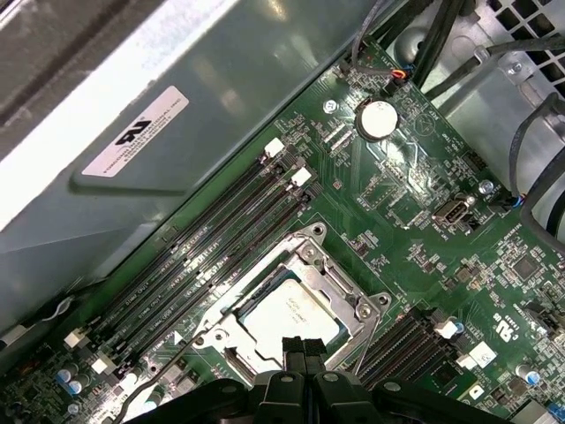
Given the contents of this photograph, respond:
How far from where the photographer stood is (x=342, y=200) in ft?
0.654

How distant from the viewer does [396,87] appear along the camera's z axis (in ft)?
0.621

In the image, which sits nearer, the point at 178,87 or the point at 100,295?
the point at 178,87

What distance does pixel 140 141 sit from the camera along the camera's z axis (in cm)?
9.2

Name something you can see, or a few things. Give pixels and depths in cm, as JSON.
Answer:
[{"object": "green circuit board", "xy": [424, 230], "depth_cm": 20.1}]

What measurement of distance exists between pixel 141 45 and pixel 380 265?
0.587ft

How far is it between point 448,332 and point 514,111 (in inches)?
5.46

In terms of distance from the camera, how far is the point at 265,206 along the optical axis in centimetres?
19.6

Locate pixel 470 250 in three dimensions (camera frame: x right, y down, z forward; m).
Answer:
(0.110, 0.020, 0.202)

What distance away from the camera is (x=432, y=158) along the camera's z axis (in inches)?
7.82

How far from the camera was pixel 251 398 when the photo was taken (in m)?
0.104

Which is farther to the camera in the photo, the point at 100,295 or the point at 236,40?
the point at 100,295

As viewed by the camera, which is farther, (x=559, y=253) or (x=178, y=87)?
(x=559, y=253)

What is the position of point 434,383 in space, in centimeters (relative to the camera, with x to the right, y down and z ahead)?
(8.7, 9.5, 19.6)

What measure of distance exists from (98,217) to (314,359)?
0.309ft

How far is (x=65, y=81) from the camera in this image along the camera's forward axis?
0.048 metres

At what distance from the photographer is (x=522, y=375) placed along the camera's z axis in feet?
0.672

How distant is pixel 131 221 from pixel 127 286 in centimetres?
6.5
